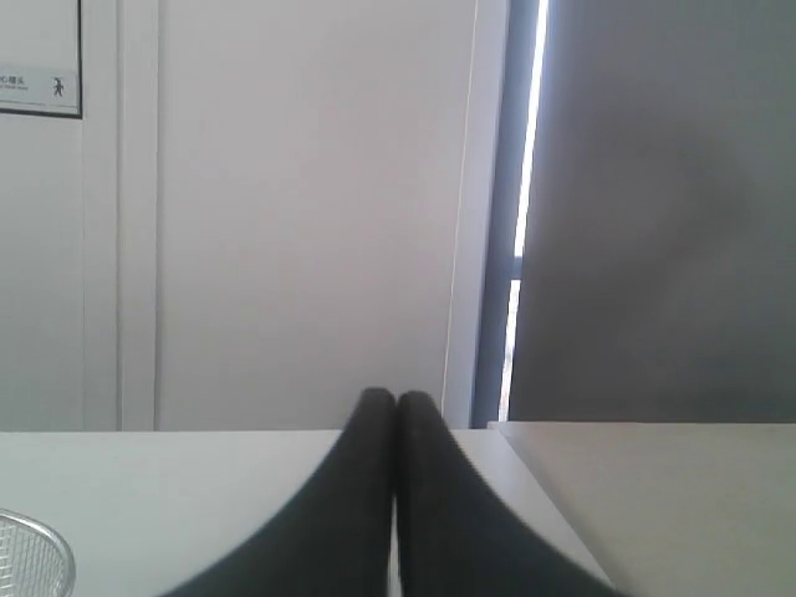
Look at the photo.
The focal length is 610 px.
Operator: Which way is the basket near [37, 560] from the gripper, left or right?
(A) left
(B) right
Robot: (A)
Operator: What is the up/down distance the TCP must travel in the tool frame to align with the basket near [37, 560]?
(A) up by 257 mm
(B) down by 257 mm
Robot: (B)
Operator: how far ahead of the gripper tips is the basket near [37, 560] along its axis
(A) 125 mm
(B) 228 mm
Robot: (B)
